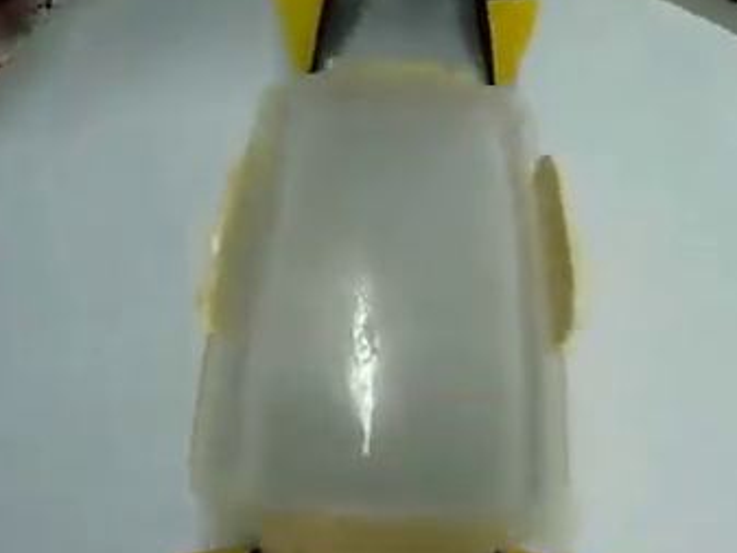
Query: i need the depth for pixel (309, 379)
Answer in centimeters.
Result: Approximately 13.6 centimeters.
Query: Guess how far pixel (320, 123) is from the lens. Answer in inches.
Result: Looks like 7.2 inches.
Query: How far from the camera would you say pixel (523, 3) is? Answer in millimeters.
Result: Close to 152 millimeters.
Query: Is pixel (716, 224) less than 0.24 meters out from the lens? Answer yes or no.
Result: Yes
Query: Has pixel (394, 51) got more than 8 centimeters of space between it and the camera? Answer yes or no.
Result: Yes
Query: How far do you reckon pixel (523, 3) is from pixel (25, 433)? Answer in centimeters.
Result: Roughly 25.0 centimeters in a straight line.
